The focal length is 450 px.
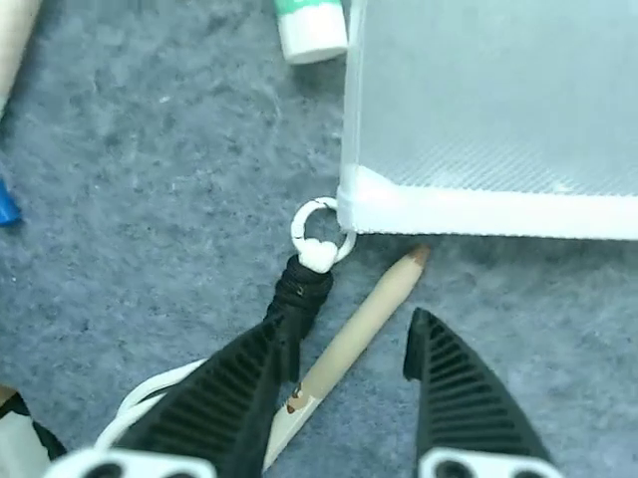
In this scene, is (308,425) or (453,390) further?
(308,425)

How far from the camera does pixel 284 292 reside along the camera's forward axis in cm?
15.2

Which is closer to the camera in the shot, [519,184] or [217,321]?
[519,184]

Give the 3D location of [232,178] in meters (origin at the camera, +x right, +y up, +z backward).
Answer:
(-0.033, 0.021, -0.154)

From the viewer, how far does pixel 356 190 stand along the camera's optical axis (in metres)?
0.141

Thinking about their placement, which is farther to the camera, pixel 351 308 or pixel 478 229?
pixel 351 308

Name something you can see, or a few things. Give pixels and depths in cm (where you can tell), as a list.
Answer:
- wooden pencil [364, 323]: 15.4 cm
- zip ring [321, 229]

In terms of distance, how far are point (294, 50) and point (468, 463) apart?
11.8 centimetres

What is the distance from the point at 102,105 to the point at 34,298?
79mm

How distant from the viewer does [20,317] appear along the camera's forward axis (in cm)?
17.3

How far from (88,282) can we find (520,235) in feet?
0.501

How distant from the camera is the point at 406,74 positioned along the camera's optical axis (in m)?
0.141

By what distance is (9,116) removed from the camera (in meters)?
0.156

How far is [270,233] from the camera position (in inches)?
6.18

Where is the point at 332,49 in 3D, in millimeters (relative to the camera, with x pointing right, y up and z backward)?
(1, 58, -136)

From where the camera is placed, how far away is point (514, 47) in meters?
0.137

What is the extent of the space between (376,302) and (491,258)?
0.138 feet

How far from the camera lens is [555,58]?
0.449ft
